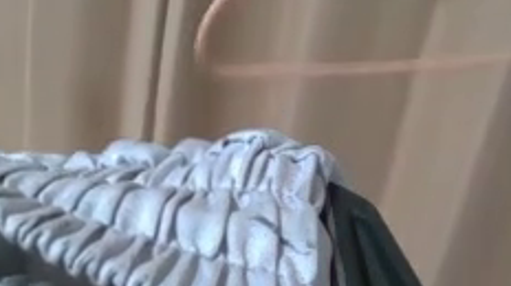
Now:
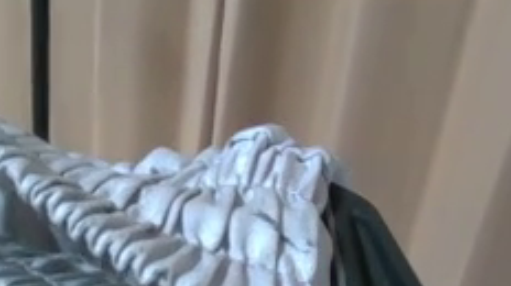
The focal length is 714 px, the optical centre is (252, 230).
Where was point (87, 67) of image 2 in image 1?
[19, 131]
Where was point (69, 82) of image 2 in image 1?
[0, 146]
